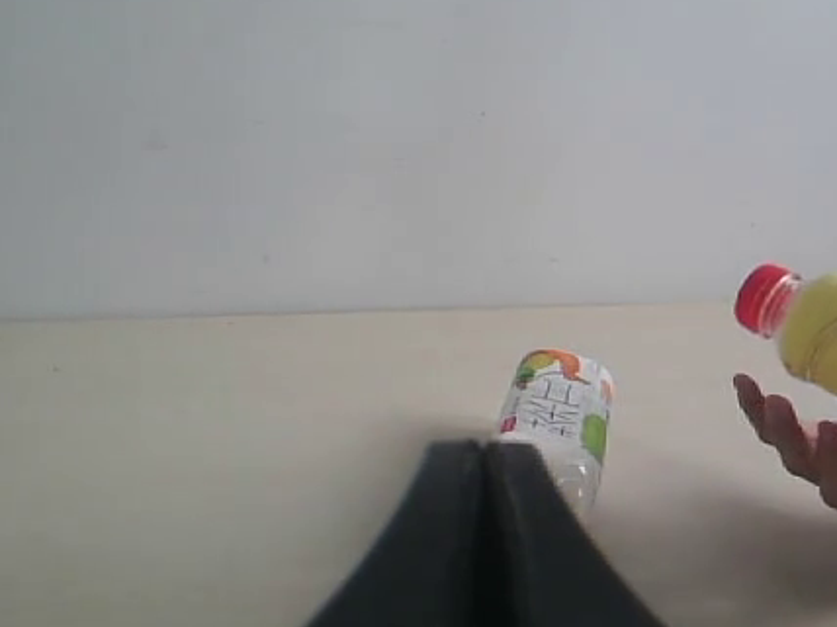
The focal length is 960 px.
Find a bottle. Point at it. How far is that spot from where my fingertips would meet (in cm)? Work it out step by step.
Where the fingertips would meet: at (494, 512), depth ≈ 12.0 cm
Bottle: at (556, 411), depth ≈ 51.6 cm
Ahead = object depth - fingertip depth = 51.6 - 12.0 = 39.6 cm
Right of the fingertips ≈ 3.8 cm
Down from the fingertips ≈ 5.2 cm
Straight-line distance = √(ahead² + right² + down²) = √(39.6² + 3.8² + 5.2²) = 40.1 cm
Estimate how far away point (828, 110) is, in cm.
85.8
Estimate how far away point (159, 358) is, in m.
0.614
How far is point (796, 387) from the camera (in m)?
0.750
